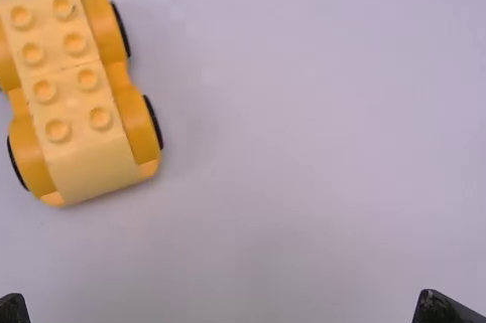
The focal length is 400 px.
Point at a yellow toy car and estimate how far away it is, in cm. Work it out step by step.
Location: (76, 106)
Opposite edges: (12, 107), (128, 71)
Apparent span = √((128 − 12)² + (107 − 71)²) = 121 px
True span ≈ 5.0 cm
Depth = focal length × true span ÷ apparent span = 400 × 5.0 ÷ 121 = 16.5 cm
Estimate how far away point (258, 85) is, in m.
0.207
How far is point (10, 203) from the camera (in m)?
0.178
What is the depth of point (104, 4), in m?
0.169
